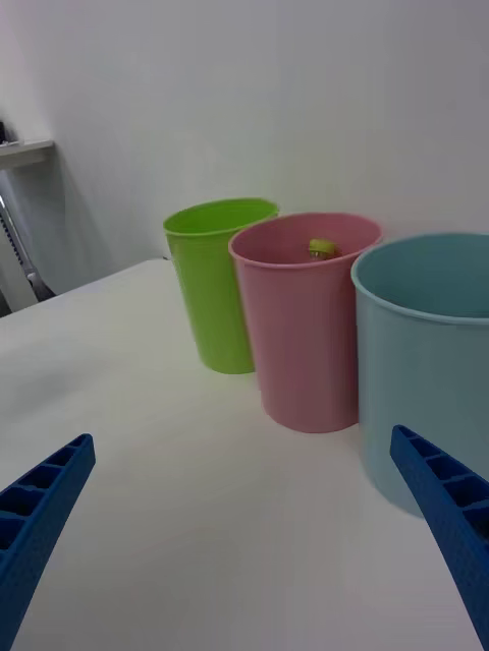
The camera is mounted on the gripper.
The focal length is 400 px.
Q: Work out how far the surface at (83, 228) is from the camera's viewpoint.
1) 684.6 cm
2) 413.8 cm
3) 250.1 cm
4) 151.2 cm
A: 4
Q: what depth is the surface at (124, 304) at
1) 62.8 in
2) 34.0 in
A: 2
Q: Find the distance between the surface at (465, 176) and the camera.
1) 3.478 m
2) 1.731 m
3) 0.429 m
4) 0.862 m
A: 3
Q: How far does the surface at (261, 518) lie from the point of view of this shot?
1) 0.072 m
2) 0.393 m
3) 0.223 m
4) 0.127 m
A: 2
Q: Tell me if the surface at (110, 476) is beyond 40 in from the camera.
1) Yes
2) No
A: 2
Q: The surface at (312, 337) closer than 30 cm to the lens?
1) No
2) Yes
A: 1
